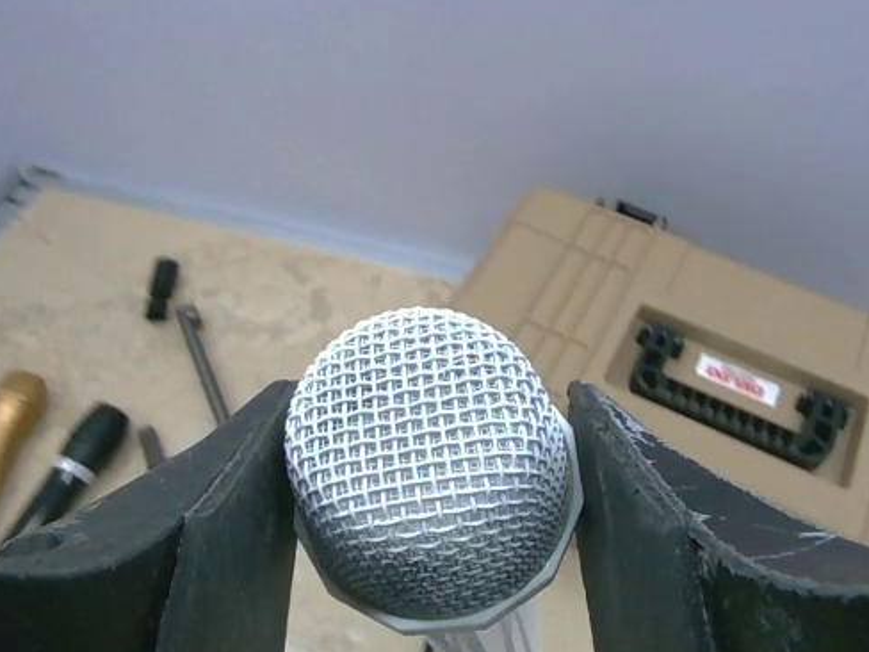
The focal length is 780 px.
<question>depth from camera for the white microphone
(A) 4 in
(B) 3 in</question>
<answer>(A)</answer>
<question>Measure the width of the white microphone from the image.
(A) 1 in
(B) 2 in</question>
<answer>(B)</answer>
